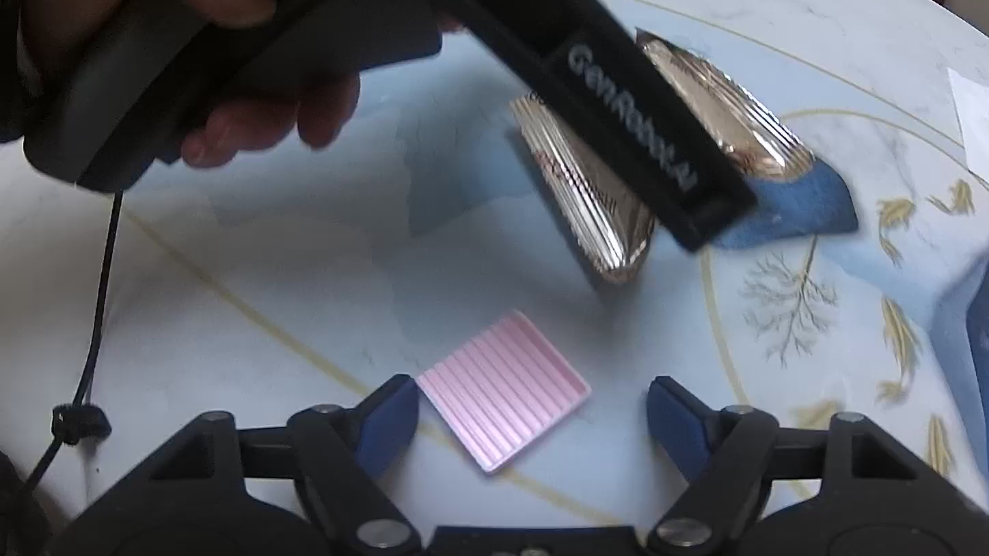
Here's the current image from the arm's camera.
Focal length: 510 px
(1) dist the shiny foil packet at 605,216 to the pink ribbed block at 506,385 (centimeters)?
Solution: 7.1 cm
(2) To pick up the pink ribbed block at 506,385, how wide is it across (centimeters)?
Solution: 4.4 cm
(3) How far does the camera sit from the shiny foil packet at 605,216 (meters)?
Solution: 0.186 m
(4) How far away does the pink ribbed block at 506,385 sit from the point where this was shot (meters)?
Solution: 0.167 m
